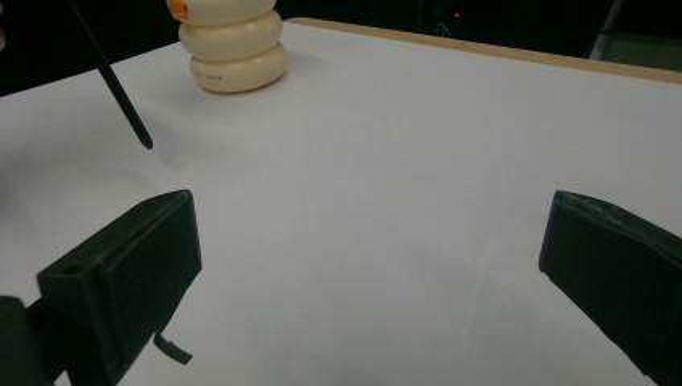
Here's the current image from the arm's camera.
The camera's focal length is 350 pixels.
In camera coordinates, the holder at pixel column 234, row 44 has a depth of 31.9 cm.
The additional distance from the camera to the surface at column 209, row 190, beyond the surface at column 211, row 309, is 6.9 cm.
The surface at column 348, row 158 lies at roughly 25.1 cm from the camera.
The camera is separated from the surface at column 295, row 266 by 18.0 cm.
The scene depth at the surface at column 325, row 306 is 16.1 cm.
Relative to the camera, the surface at column 507, row 303 sits at a depth of 15.6 cm.
The surface at column 234, row 155 has a depth from the camera of 26.5 cm.
